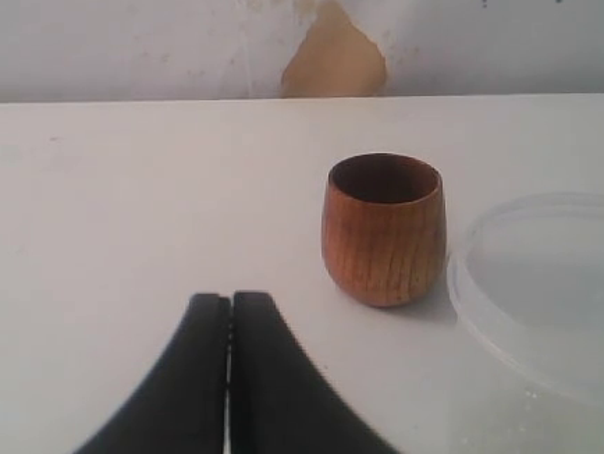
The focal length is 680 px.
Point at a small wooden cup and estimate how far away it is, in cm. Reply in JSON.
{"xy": [383, 227], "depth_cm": 38.1}
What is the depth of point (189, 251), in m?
0.479
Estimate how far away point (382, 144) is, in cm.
59.8
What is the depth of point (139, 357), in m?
0.393
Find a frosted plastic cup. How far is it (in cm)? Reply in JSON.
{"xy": [568, 290], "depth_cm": 41.6}
